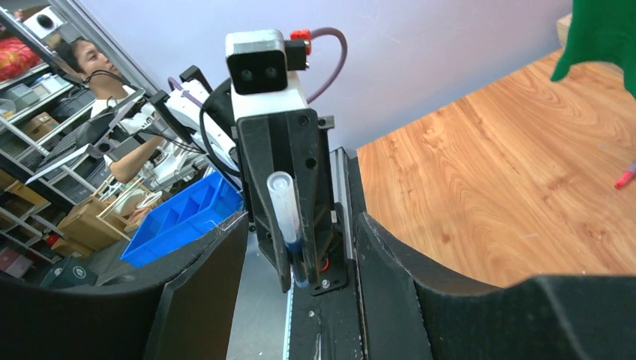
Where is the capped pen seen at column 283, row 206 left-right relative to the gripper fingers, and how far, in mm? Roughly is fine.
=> Left by 8 mm.
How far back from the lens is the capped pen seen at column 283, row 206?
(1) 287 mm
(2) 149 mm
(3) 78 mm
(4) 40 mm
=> (2) 149 mm
